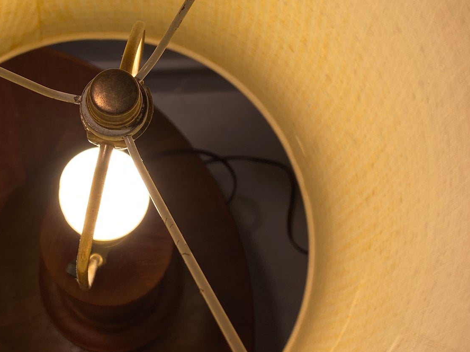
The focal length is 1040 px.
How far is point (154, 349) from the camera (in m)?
0.72
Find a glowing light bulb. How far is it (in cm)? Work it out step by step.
Pixel: (114, 194)
Edges: (65, 168), (141, 220)
Span in pixels = sqrt((141 - 65)^2 + (220 - 168)^2) = 92 px
True span: about 5.8 cm
Depth = focal length * true span / span in pixels = 1040 * 5.8 / 92 = 65.6 cm
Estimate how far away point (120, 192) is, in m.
0.65
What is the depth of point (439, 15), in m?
0.50
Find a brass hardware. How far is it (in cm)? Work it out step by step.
Pixel: (110, 130)
Edges: (81, 287), (139, 20)
Span in pixels = sqrt((139 - 81)^2 + (287 - 20)^2) = 273 px
True span: about 12.9 cm
Depth = focal length * true span / span in pixels = 1040 * 12.9 / 273 = 49.1 cm
